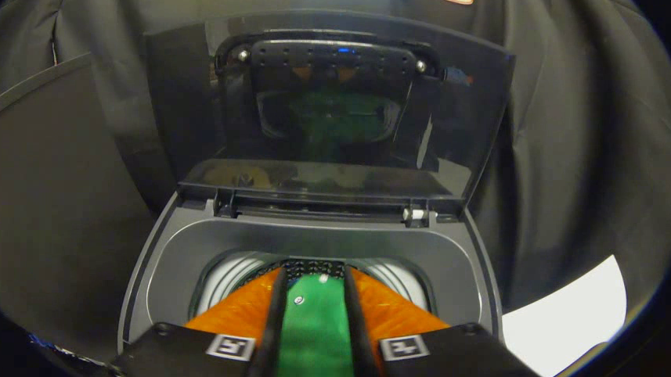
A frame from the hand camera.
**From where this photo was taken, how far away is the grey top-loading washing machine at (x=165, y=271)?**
22.2 cm.

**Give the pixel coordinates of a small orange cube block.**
Not found.

